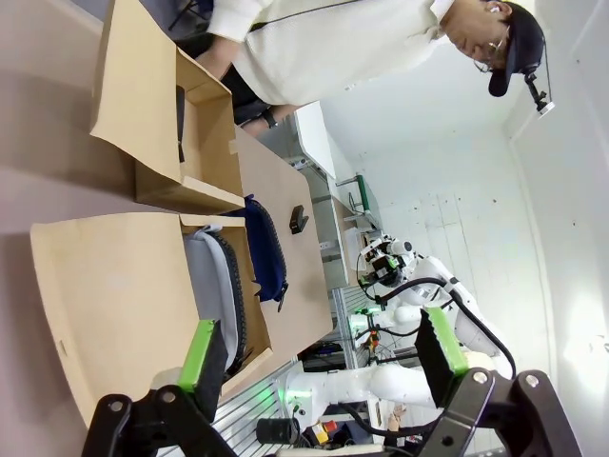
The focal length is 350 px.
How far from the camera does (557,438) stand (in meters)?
0.062

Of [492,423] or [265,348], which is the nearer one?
[492,423]

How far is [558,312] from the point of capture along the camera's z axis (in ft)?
8.503

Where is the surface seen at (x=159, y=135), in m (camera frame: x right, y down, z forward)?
(-0.178, -0.120, 0.389)

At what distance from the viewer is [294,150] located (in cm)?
153.3

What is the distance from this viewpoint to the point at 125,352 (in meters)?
0.291

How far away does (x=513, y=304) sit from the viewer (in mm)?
2853

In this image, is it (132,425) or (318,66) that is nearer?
(132,425)

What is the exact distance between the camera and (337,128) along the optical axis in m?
3.019

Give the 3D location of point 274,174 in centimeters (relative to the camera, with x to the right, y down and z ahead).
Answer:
(-8.7, -17.2, 99.9)

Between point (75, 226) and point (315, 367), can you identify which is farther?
point (315, 367)

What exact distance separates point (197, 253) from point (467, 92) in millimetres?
2914

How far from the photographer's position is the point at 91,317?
273mm

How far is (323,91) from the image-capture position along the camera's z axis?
36.06 inches

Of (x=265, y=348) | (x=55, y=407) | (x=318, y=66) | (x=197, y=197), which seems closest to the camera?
(x=55, y=407)

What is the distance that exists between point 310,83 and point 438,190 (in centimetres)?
266.7

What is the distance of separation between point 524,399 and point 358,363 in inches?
84.71

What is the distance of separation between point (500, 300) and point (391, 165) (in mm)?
1729

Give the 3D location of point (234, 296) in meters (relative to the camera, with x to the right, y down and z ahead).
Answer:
(-0.095, 0.086, 0.459)

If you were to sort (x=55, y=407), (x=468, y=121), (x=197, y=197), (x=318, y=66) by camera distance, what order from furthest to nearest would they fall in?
(x=468, y=121) → (x=318, y=66) → (x=197, y=197) → (x=55, y=407)

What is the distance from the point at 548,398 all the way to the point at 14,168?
441 mm

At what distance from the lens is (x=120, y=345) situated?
0.289 metres

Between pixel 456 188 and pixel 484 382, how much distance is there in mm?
3427
